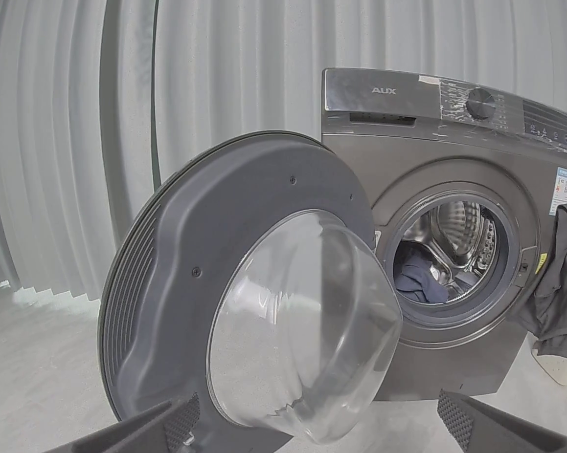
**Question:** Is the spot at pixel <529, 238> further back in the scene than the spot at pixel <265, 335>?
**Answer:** Yes.

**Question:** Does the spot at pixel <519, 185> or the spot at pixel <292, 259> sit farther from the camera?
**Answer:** The spot at pixel <519, 185>.

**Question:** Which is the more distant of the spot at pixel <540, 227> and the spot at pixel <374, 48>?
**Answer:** The spot at pixel <374, 48>.

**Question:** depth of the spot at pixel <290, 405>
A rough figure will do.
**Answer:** 0.19 m.

